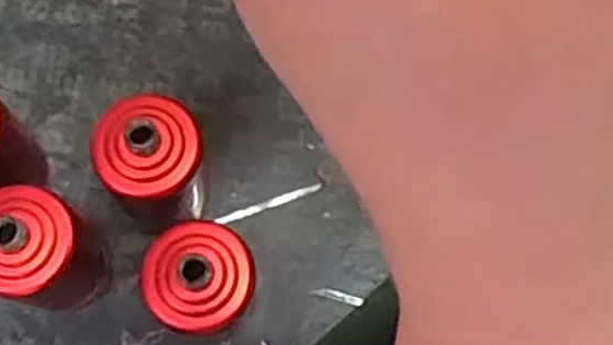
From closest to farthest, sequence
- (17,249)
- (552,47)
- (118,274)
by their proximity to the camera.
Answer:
(552,47)
(17,249)
(118,274)

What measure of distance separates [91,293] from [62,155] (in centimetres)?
14.4

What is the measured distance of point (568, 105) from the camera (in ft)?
0.368

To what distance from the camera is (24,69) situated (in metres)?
0.765

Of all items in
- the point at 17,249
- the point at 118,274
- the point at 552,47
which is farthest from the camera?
the point at 118,274

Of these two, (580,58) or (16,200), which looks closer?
(580,58)

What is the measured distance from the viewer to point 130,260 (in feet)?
2.341

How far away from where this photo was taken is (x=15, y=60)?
766mm

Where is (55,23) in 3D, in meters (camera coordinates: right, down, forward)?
(-0.249, -0.147, 0.778)

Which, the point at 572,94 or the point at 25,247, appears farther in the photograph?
the point at 25,247

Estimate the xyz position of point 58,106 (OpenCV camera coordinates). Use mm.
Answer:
(-241, -64, 761)

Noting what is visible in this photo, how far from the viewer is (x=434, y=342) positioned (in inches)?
5.48

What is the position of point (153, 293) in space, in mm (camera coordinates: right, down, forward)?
(-111, 87, 564)

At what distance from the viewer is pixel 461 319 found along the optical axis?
135 millimetres

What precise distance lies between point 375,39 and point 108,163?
494mm

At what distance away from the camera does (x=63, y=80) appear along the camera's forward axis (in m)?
0.769

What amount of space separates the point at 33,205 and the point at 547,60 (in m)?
0.515

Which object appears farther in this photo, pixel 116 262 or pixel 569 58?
pixel 116 262

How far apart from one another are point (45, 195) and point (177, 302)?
12.7 cm

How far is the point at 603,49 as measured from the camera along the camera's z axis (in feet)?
0.356

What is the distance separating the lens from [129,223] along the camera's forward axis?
72.7cm

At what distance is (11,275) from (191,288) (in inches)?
5.04
